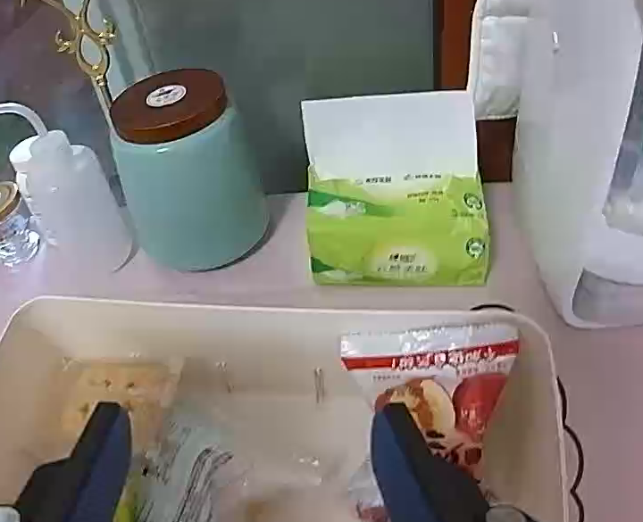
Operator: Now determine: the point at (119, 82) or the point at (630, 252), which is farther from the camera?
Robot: The point at (119, 82) is the more distant one.
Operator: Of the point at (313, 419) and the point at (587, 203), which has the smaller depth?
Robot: The point at (587, 203) is closer to the camera.
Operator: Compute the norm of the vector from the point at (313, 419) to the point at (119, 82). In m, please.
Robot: The distance is about 0.328m.
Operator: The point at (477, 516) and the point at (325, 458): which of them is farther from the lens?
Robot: I think the point at (325, 458).
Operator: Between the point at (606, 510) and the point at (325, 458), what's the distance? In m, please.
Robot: Approximately 0.181m.
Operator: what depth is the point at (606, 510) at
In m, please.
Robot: 0.274m or so.
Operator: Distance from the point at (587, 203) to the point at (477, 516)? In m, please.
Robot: Roughly 0.250m.
